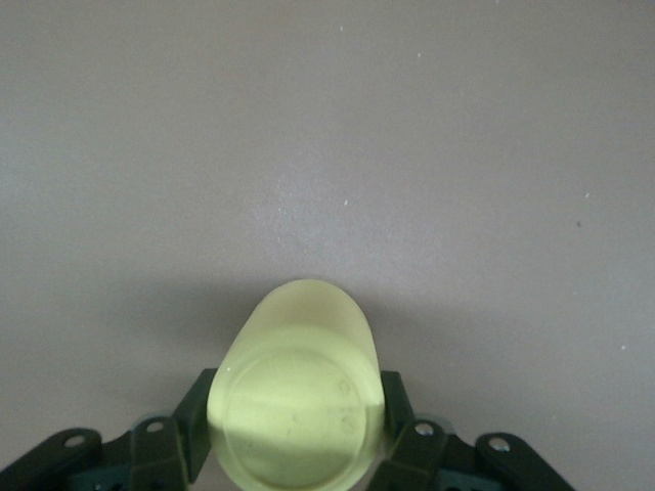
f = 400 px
- I need to know: is the point at (417, 398) nearer the camera than the point at (445, 433) is?
- no
- closer to camera: the point at (171, 336) or the point at (68, 458)?
- the point at (68, 458)
- Give me the range from the camera to the point at (42, 339). In inches, please. No need to be exact.
- 8in
- What depth does the camera see the point at (503, 176) at in inches? No need to be exact.
- 8in
- Work out how far the point at (77, 157) is from the camera's viewpoint. In inches, please. No need to be exact.
- 8in
- What is the distance between the point at (68, 458) and the point at (77, 157), measured point to point in inches? No need to be exact.
- 7in
